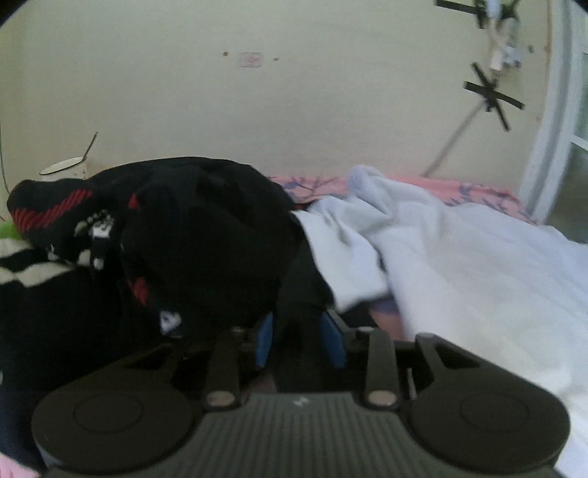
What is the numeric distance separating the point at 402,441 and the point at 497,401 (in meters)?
0.029

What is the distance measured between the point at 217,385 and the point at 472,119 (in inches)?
26.37

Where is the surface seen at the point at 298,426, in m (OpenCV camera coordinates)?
(-0.001, 0.037, 0.050)

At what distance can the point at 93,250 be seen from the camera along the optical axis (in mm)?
163

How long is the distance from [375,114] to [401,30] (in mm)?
181

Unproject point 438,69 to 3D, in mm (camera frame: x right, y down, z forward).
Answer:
(272, -360, 397)

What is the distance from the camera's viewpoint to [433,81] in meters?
0.413

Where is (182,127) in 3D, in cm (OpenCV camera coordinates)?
(-19.1, -20.2, 37.8)

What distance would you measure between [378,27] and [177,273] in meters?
0.489

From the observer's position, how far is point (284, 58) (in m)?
0.352

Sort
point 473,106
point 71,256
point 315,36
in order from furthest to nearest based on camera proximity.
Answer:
point 473,106 > point 315,36 > point 71,256

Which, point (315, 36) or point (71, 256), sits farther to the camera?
point (315, 36)

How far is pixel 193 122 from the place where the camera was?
380mm

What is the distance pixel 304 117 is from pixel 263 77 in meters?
0.099

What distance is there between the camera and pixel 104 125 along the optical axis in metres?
0.328

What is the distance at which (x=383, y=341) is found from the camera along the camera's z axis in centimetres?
8.9

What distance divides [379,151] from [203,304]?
17.81 inches

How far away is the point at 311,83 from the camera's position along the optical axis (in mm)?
387

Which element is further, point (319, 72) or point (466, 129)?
point (466, 129)

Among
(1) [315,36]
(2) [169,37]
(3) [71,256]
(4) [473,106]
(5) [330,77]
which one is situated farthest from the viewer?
(4) [473,106]

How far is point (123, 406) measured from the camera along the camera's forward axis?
4.8 centimetres

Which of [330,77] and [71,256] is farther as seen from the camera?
[330,77]

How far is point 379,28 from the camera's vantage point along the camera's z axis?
0.339m
